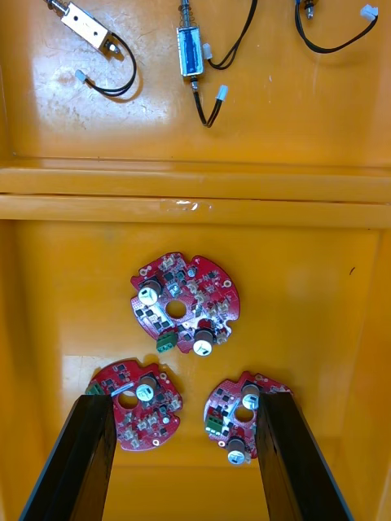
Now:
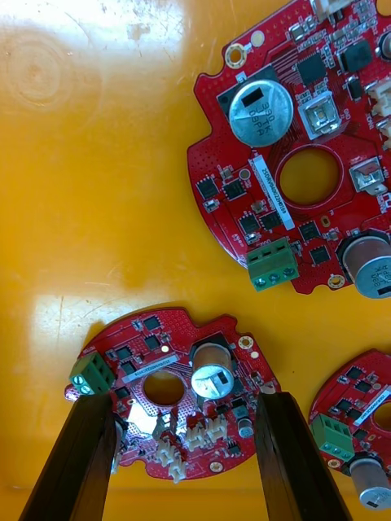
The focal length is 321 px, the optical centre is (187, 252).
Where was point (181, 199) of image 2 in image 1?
[130, 316]
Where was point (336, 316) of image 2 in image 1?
[205, 363]
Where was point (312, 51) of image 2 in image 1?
[167, 271]
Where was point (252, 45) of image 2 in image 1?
[148, 269]
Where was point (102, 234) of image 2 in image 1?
[99, 330]
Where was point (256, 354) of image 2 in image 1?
[168, 381]
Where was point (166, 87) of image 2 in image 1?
[121, 279]
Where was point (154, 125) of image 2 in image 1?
[118, 291]
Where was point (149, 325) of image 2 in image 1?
[120, 368]
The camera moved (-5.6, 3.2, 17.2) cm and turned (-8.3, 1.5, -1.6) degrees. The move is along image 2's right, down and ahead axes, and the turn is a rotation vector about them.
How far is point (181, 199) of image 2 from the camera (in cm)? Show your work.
Match in image 1: (130, 316)
Lens distortion: small
Corrected for the turn = (130, 316) rotated by (8.3, -1.5, 1.6) degrees = (121, 267)
Disparity in y = 267 − 199 = 68 px
Pixels from centre = 267 − 252 = 15 px
Depth = (focal length × move down − pixels from centre × move ahead) ÷ disparity = (321 × 3.2 − 15 × 17.2) ÷ 68 = (1027.2 − 258) ÷ 68 = 769.2 ÷ 68 = 11.3 cm
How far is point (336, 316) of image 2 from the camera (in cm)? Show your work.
Match in image 1: (205, 363)
Lens distortion: small
Corrected for the turn = (205, 363) rotated by (8.3, -1.5, 1.6) degrees = (194, 313)
Disparity in x = 194 − 336 = -142 px
Pixels from centre = 194 − 187 = 7 px
Depth = (focal length × move right − pixels from centre × move ahead) ÷ disparity = (321 × (-5.6) − 7 × 17.2) ÷ (-142) = (-1797.6 − 120.4) ÷ (-142) = -1918 ÷ (-142) = 13.5 cm
